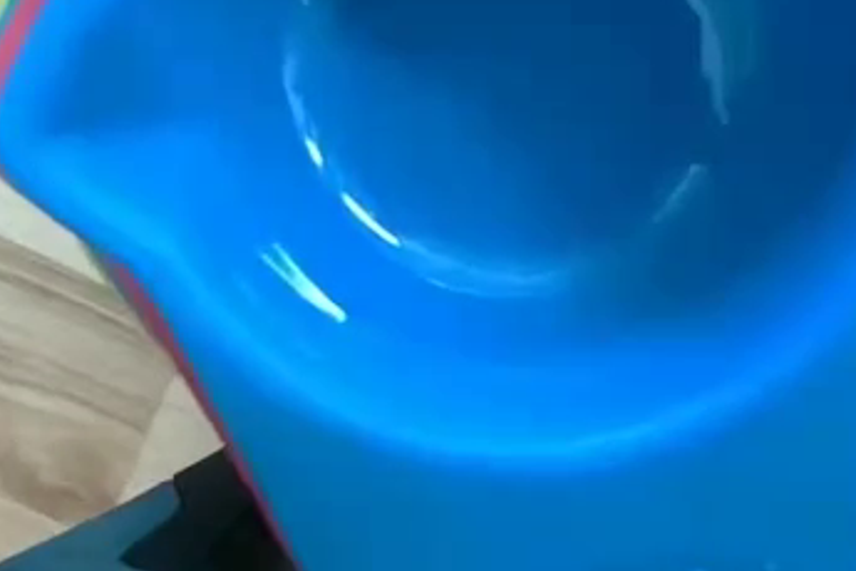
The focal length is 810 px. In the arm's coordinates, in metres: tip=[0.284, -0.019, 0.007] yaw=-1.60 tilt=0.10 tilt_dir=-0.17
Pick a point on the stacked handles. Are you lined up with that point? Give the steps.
Stacked handles: at (581, 569)
Spot straight below the gripper: (610, 420)
Gap right in the picture ≈ -0.007 m
Gap up in the picture ≈ 0.009 m, ignoring height (the point only appears below the landing spot because of the viewpoint)
Picture right, in the arm's axes = (cos(yaw), sin(yaw)) = (cos(-1.60), sin(-1.60)) = (-0.029, -1.000)
Picture up, in the arm's axes = (-sin(yaw), cos(yaw)) = (1.000, -0.029)
Move = gap right · picture right + gap up · picture up = -0.007 · (-0.029, -1.000) + 0.009 · (1.000, -0.029) = (0.009, 0.007) m
New position = tip + move = (0.284, -0.019) + (0.009, 0.007) = (0.293, -0.012) m
Distance to move = √(0.009² + 0.007²) = 0.011 m
Lined up (within 0.02 m)? 0.011 < 0.02, so yes
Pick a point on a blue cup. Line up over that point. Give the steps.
Blue cup: at (509, 150)
Spot straight below the gripper: (610, 420)
Gap right in the picture ≈ -0.013 m
Gap up in the picture ≈ 0.036 m
Picture right, in the arm's axes = (cos(yaw), sin(yaw)) = (cos(-1.60), sin(-1.60)) = (-0.029, -1.000)
Picture up, in the arm's axes = (-sin(yaw), cos(yaw)) = (1.000, -0.029)
Move = gap right · picture right + gap up · picture up = -0.013 · (-0.029, -1.000) + 0.036 · (1.000, -0.029) = (0.036, 0.012) m
New position = tip + move = (0.284, -0.019) + (0.036, 0.012) = (0.320, -0.007) m
Distance to move = √(0.036² + 0.012²) = 0.038 m
Lined up to begin with (within 0.02 m)? 0.038 ≥ 0.02, so no
